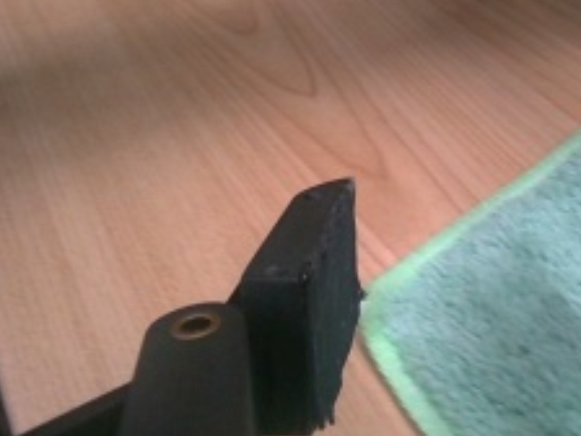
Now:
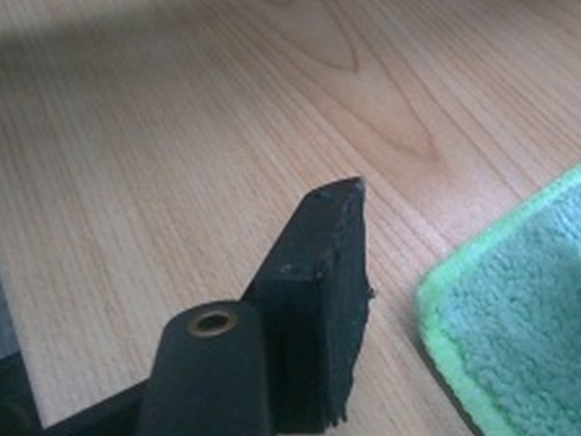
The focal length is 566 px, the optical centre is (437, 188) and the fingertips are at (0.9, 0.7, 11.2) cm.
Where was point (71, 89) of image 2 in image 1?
[43, 114]
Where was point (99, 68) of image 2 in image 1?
[70, 94]
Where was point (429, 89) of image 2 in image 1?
[381, 112]
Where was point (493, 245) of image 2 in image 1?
[433, 255]
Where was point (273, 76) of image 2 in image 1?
[235, 100]
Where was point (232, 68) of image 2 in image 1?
[197, 93]
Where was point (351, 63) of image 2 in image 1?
[309, 88]
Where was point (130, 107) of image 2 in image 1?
[100, 131]
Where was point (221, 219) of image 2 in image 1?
[184, 236]
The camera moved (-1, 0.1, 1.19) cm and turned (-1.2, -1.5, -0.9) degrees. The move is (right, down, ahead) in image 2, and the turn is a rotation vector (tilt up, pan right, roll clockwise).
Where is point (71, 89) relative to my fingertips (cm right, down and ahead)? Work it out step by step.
In image 1: (43, 114)
Lens distortion: small
Corrected for the turn = (43, 114) rotated by (1.2, 1.5, 0.9) degrees = (65, 97)
Shift in y = 97 - 89 = 8 px, too small to triangulate
Estimated depth ≈ 16.5 cm
Right of the camera = (x - centre x) × depth / focal length = (71 - 437) × 16.5 / 566 = -10.7 cm
Down from the camera = (y - centre y) × depth / focal length = (89 - 188) × 16.5 / 566 = -2.9 cm
From the fingertips = (right, down, depth) - fingertips = (-10.7, -2.9, 16.5) - (0.9, 0.7, 11.2) = (-11.6, -3.6, 5.3) cm
Between the fingers? no
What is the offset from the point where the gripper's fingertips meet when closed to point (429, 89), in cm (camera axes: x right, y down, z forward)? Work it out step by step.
In image 1: (381, 112)
Lens distortion: small
Corrected for the turn = (381, 112) rotated by (1.2, 1.5, 0.9) degrees = (397, 99)
Shift in x = 397 - 429 = -32 px
Pixels from centre = 397 - 437 = -40 px
Depth = (focal length × move right - pixels from centre × move ahead) / shift = (566 × (-1) - (-40) × 1.19) / (-32) = (-566 - (-47.6)) / (-32) = -518.4 / (-32) = 16.2 cm
Right of the camera = (x - centre x) × depth / focal length = (429 - 437) × 16.2 / 566 = -0.2 cm
Down from the camera = (y - centre y) × depth / focal length = (89 - 188) × 16.2 / 566 = -2.8 cm
From the fingertips = (right, down, depth) - fingertips = (-0.2, -2.8, 16.2) - (0.9, 0.7, 11.2) = (-1.1, -3.5, 5.0) cm
Between the fingers? no
